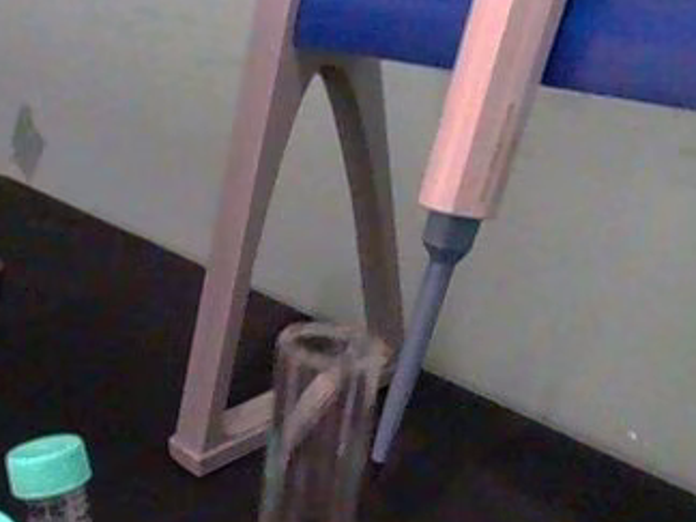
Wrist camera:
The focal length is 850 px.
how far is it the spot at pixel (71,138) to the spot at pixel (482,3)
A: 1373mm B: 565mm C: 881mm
B
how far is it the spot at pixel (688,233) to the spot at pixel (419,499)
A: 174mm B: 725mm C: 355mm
A
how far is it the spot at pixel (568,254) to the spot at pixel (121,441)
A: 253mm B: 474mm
A
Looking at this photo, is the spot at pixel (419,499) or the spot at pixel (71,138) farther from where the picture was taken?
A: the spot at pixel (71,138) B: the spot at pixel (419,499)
A
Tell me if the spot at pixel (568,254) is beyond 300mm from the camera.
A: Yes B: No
A
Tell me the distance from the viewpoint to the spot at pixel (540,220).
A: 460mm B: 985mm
A
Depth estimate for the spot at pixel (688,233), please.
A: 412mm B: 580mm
A
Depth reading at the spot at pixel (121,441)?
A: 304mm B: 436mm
B
